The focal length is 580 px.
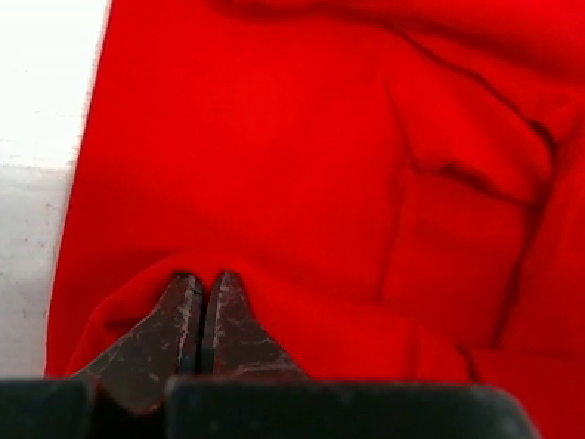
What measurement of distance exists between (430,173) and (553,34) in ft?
0.216

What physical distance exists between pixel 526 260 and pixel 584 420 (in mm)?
58

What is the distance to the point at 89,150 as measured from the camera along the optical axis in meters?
0.175

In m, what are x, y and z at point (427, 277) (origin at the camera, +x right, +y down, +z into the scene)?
(0.049, 0.021, 0.218)

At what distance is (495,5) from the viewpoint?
20.8 cm

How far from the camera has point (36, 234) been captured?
6.75 inches

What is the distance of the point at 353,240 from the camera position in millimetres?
207

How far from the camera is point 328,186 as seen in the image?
20.3cm

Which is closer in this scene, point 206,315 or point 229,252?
point 206,315

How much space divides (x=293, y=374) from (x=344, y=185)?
5.04 inches

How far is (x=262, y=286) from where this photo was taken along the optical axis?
0.185 metres

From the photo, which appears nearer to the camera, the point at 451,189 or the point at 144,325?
the point at 144,325

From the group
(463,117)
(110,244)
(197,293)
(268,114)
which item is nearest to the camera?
(197,293)

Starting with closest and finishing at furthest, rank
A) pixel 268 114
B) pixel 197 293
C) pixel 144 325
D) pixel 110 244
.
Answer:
pixel 144 325, pixel 197 293, pixel 110 244, pixel 268 114

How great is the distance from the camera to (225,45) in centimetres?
19.0

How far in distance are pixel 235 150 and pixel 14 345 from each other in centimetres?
9.3

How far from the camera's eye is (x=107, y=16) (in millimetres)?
178

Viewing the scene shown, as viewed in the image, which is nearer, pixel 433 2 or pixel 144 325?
pixel 144 325

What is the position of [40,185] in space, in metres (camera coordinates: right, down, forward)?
(-0.078, -0.010, 0.172)

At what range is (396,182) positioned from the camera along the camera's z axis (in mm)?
212

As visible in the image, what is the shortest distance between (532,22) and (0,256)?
7.72 inches

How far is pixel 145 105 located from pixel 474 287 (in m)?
0.137

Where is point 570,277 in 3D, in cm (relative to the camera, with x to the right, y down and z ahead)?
(10.5, 2.2, 23.1)
